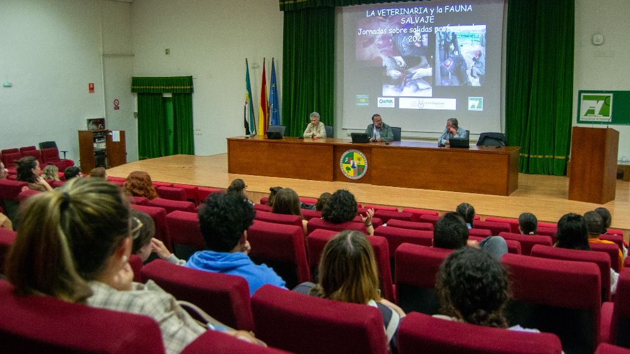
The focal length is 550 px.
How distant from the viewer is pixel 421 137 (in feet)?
33.5

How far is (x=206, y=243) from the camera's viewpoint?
214 cm

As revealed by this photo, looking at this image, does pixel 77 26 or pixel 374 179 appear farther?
pixel 77 26

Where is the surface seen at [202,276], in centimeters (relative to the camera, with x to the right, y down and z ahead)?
(-36, 32, 175)

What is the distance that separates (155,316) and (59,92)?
12.4 metres

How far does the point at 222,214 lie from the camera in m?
2.06

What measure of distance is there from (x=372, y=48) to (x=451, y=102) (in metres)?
1.85

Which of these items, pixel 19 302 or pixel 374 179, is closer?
pixel 19 302

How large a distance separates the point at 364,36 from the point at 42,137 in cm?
719

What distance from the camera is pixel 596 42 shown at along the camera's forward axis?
8.87m

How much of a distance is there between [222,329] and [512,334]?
757mm

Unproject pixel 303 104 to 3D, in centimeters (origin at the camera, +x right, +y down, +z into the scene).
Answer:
(-24, -151, 1139)

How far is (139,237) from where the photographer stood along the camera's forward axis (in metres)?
2.27

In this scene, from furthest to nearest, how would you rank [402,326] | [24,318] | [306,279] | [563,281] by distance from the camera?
[306,279] > [563,281] > [402,326] > [24,318]

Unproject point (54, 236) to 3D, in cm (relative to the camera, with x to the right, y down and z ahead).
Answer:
(-52, 12, 109)

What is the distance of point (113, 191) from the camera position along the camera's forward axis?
1.20 m

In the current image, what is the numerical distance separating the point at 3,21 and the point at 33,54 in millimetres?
840

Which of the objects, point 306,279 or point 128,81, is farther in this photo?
point 128,81

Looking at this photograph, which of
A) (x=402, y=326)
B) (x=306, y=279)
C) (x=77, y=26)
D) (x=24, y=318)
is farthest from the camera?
(x=77, y=26)

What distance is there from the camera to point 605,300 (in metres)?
2.83

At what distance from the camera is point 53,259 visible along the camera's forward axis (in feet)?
3.59

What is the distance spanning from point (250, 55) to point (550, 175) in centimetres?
664

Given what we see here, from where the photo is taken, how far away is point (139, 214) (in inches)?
91.4
